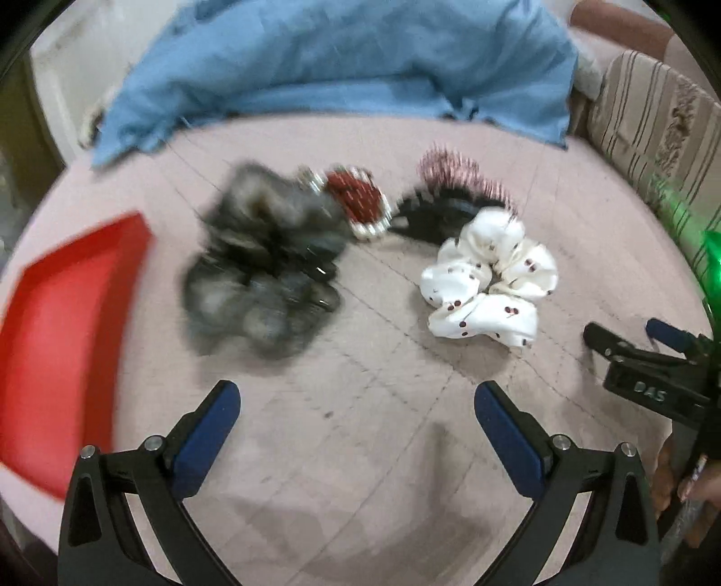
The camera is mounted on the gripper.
- the surface at (507, 103) range from camera: 371 mm
- estimated depth of the surface at (257, 140): 304 mm
- farther object (the surface at (271, 320) | the surface at (451, 231)): The surface at (451, 231)
